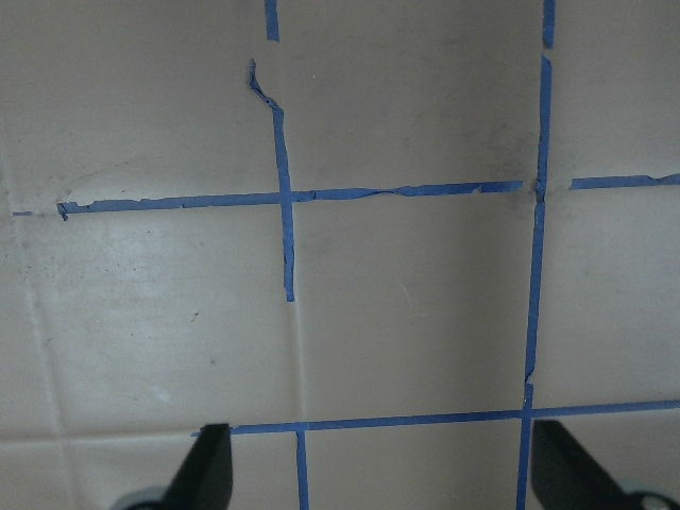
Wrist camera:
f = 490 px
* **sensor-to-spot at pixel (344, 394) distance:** 0.505 metres.
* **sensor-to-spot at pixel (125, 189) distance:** 0.447 metres.
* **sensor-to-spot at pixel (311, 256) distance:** 0.469 metres.
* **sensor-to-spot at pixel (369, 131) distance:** 0.442 metres.
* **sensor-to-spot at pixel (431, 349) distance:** 0.496 metres.
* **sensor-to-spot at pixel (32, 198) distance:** 0.445 metres.
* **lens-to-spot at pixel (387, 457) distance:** 0.525 metres.
